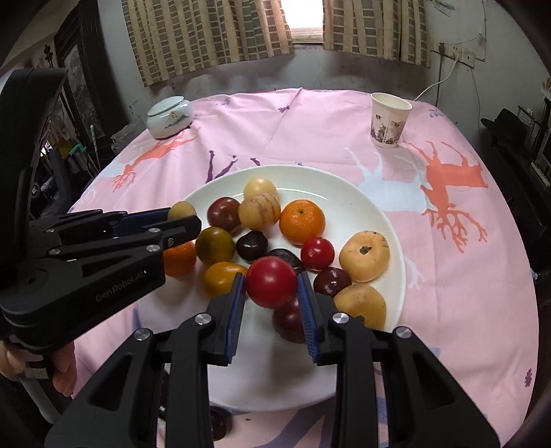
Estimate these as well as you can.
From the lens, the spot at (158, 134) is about 18 inches away.
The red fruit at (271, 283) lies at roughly 4 inches from the camera.
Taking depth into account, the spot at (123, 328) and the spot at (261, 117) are 18 inches apart.
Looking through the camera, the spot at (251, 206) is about 8 inches away.
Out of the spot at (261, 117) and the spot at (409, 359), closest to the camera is the spot at (409, 359).
